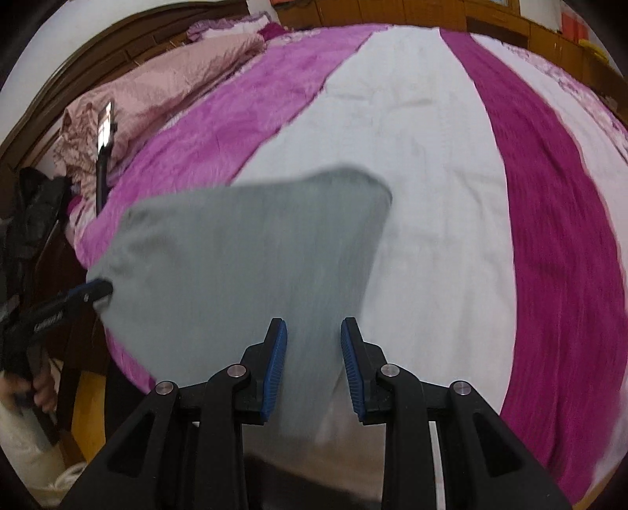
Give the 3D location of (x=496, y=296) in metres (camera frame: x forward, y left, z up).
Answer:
(0.125, -0.121, -0.022)

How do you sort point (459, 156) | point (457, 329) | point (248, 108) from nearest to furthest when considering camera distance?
point (457, 329) < point (459, 156) < point (248, 108)

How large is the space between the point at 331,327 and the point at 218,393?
0.090 m

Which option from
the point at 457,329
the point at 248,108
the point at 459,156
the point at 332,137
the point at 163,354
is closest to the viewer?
the point at 457,329

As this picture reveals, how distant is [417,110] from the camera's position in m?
0.252

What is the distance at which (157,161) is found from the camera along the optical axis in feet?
1.200

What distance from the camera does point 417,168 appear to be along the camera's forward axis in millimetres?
198

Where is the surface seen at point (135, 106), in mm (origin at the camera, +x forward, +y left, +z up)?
(382, 448, 395)

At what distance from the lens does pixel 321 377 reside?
0.431 ft

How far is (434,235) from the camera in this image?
15.7 centimetres

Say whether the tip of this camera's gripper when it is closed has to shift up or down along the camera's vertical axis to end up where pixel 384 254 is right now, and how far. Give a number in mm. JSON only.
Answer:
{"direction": "up", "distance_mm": 43}

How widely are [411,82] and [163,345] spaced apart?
19.38 inches

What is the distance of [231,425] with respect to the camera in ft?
0.169

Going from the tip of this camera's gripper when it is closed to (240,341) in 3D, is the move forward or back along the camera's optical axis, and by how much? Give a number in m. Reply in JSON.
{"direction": "forward", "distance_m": 0.021}

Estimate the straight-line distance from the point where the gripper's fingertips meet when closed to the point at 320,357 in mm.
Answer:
21

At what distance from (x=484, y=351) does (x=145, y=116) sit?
74.0 centimetres

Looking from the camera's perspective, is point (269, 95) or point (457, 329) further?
point (269, 95)

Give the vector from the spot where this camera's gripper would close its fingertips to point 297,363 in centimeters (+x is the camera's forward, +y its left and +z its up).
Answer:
(0.8, 1.1, -2.3)

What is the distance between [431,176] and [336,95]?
0.247m

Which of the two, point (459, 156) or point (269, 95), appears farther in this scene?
point (269, 95)

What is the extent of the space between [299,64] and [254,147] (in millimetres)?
420

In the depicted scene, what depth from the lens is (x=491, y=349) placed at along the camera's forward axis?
0.371ft

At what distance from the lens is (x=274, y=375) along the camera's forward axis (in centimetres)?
8.4

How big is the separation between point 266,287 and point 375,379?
4.14 inches

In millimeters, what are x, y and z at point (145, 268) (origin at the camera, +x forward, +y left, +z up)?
(199, 168, -5)

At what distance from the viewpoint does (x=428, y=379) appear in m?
0.119
